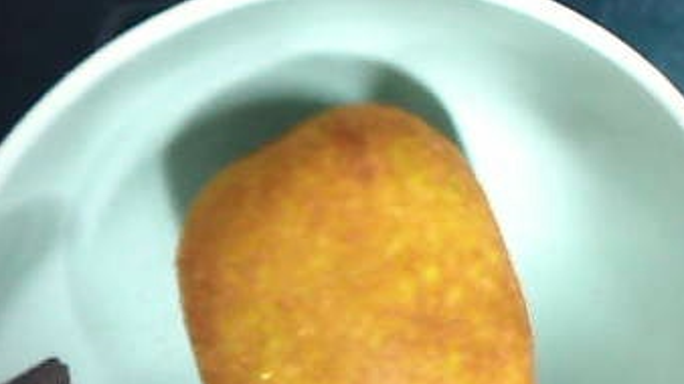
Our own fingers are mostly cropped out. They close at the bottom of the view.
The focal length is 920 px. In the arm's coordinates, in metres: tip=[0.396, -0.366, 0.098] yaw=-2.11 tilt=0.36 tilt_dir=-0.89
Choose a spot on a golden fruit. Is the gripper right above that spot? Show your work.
Golden fruit: at (353, 320)
Where the gripper would land: (384, 347)
Offset right in the image ~ -0.005 m
Offset up in the image ~ 0.005 m
Image right, in the arm's axes = (cos(yaw), sin(yaw)) = (cos(-2.11), sin(-2.11)) = (-0.513, -0.858)
Image up, in the arm's axes = (-sin(yaw), cos(yaw)) = (0.858, -0.513)
Move = offset right * image right + offset up * image up = -0.005 * (-0.513, -0.858) + 0.005 * (0.858, -0.513) = (0.007, 0.002) m
New position = tip + move = (0.396, -0.366) + (0.007, 0.002) = (0.403, -0.364) m
Distance to move = sqrt(0.007**2 + 0.002**2) = 0.007 m
Lined up (within 0.02 m)? 0.007 < 0.02, so yes
